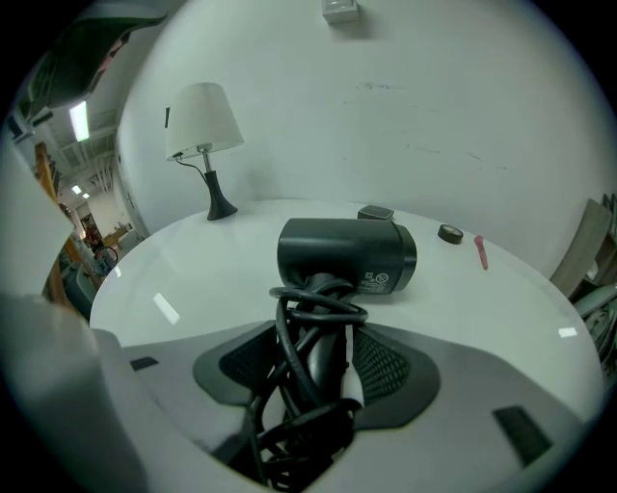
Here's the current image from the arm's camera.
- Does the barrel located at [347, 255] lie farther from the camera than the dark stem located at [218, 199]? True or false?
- false
